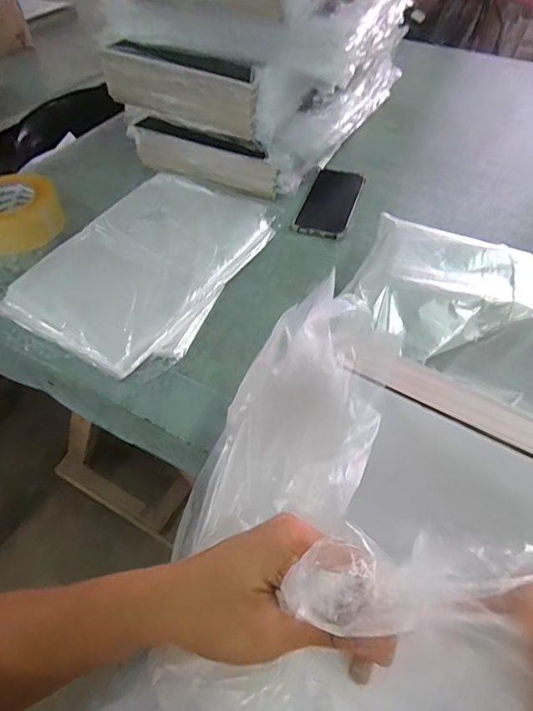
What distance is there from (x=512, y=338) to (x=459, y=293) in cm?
7.0

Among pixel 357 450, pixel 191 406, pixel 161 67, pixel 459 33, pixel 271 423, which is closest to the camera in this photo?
pixel 357 450

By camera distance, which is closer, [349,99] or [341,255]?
[341,255]

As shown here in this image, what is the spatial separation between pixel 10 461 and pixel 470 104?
1.686m

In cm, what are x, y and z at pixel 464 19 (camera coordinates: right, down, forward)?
(71.1, -120.6, 169.5)

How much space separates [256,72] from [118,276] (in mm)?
320

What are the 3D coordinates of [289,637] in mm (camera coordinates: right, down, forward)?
(10, 119, 199)

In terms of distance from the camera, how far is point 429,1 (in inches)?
82.34

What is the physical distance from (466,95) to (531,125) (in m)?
0.206

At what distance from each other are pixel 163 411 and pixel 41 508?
1.026 meters

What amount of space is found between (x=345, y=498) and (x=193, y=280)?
16.19 inches

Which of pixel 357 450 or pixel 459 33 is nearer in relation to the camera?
pixel 357 450

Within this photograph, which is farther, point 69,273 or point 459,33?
point 459,33

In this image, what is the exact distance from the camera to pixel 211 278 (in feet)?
2.037

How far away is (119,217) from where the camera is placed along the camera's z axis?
702 mm

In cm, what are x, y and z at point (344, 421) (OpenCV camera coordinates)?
(4.9, 4.1, 29.6)

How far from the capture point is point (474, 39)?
6.251 ft

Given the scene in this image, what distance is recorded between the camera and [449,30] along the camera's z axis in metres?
1.705

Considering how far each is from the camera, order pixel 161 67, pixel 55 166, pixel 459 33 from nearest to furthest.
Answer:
pixel 161 67 → pixel 55 166 → pixel 459 33

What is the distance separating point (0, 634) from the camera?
10.28 inches

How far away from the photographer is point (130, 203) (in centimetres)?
72.7

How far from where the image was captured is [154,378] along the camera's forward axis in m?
0.533

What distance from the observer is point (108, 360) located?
1.749 feet
